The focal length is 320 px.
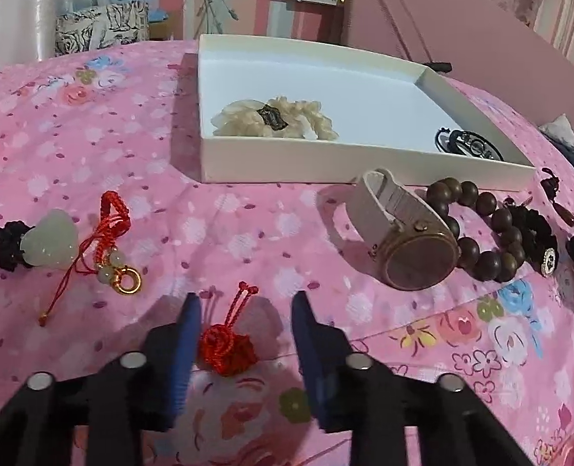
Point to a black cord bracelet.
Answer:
(470, 143)

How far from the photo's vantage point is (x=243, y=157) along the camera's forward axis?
0.18 meters

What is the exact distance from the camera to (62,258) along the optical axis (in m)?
0.13

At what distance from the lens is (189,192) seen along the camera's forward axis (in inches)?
7.14

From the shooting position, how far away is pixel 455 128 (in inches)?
13.36

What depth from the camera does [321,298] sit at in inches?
5.93

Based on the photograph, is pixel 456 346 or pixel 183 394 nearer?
pixel 183 394

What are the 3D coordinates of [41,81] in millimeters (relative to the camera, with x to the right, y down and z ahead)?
(-264, -168, 241)

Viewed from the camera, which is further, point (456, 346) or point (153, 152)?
point (153, 152)

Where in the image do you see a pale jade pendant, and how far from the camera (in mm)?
(46, 239), 128 mm

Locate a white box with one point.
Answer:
[347, 166]

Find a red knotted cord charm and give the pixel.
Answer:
[226,342]

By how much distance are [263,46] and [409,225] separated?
0.31 metres

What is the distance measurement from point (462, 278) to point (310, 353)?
0.14m

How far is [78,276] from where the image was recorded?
0.422 ft

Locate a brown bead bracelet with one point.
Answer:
[480,231]

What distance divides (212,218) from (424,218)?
129 mm

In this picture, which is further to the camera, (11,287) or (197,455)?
(11,287)

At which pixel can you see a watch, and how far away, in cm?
[404, 233], 14.6 cm

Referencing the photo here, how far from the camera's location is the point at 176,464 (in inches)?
3.41

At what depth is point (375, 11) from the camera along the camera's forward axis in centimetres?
84.5

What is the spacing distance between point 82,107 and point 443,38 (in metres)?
1.27

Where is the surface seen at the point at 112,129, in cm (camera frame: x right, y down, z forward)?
(-13.3, -8.1, 21.0)
